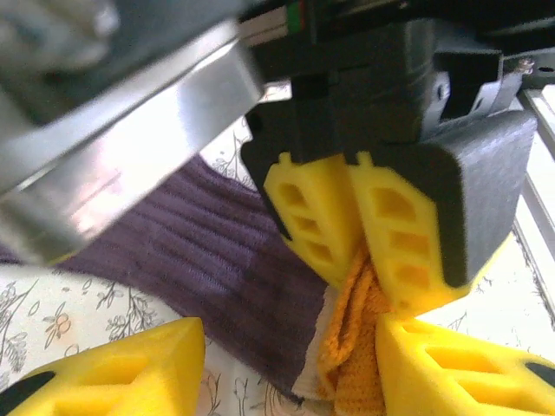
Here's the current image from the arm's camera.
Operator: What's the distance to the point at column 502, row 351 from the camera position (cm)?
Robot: 6.8 cm
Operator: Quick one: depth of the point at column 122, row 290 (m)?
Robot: 0.158 m
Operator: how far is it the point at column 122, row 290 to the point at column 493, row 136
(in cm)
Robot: 15.8 cm
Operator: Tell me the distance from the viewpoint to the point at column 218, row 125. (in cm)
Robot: 4.7 cm
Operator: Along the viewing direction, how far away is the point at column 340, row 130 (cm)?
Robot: 7.3 cm
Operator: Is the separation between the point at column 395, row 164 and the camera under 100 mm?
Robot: Yes
